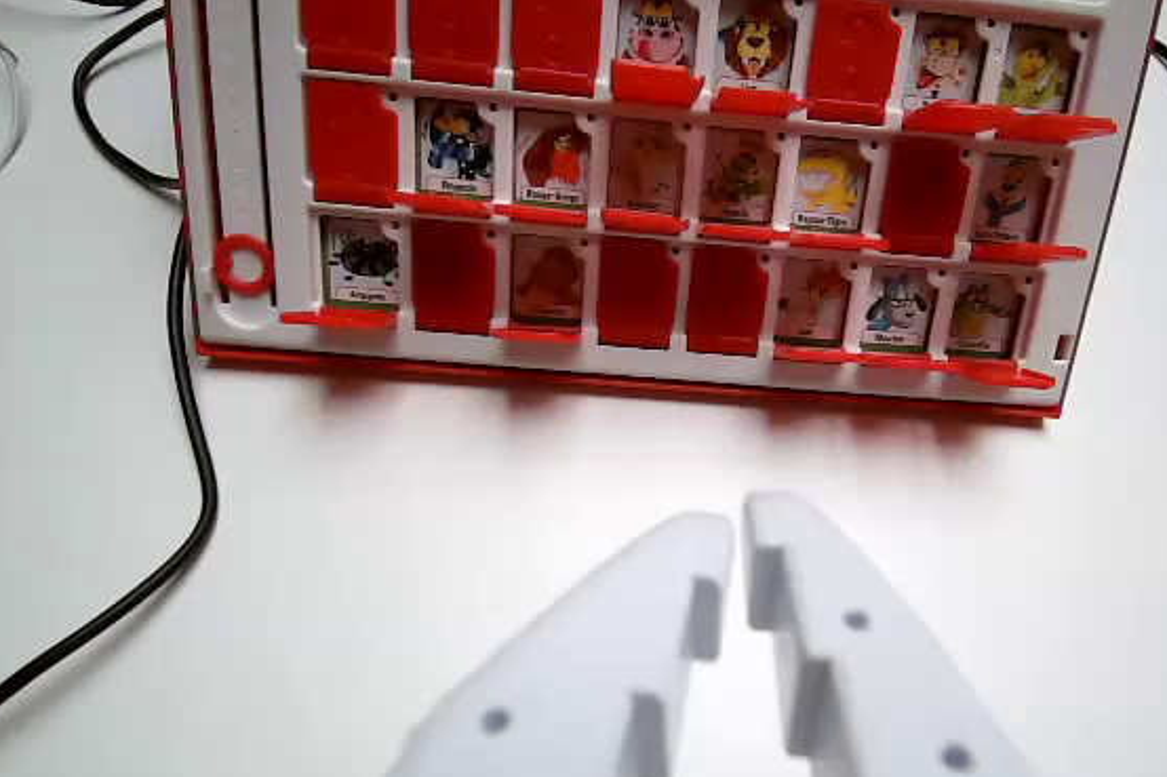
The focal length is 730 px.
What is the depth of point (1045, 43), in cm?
23.7
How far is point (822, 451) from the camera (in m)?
0.263
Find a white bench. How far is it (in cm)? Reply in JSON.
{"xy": [1161, 575], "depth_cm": 25.0}
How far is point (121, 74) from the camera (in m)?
0.323
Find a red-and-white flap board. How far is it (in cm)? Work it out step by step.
Pixel: (651, 175)
Edge pixels: (188, 189), (1115, 189)
Span in pixels = 1115 - 188 = 927 px
Real span ≈ 30.5 cm
Distance from the camera = focal length * real span / span in pixels = 730 * 30.5 / 927 = 24.0 cm
